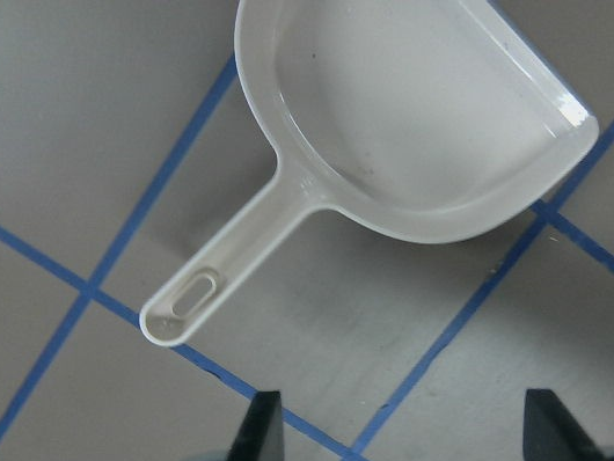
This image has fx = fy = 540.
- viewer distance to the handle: 0.35 m.
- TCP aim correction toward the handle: Left by 0.09 m, up by 0.02 m.
